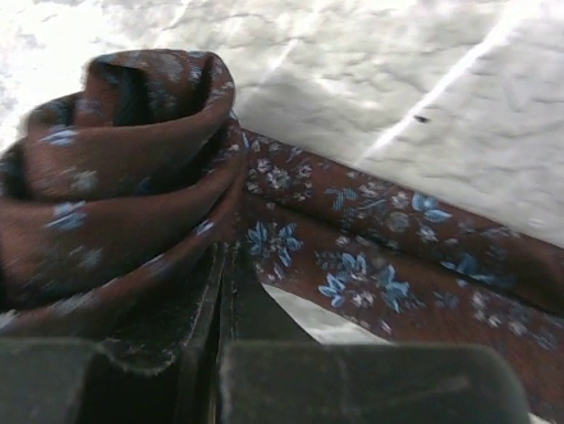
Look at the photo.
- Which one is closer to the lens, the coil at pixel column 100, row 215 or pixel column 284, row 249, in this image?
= coil at pixel column 100, row 215
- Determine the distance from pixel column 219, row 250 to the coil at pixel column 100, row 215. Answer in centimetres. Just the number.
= 5.2
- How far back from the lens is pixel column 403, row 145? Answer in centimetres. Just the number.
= 15.4
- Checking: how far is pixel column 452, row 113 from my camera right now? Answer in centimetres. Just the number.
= 14.8
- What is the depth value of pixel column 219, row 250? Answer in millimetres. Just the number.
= 132
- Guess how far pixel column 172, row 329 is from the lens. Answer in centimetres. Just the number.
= 8.2
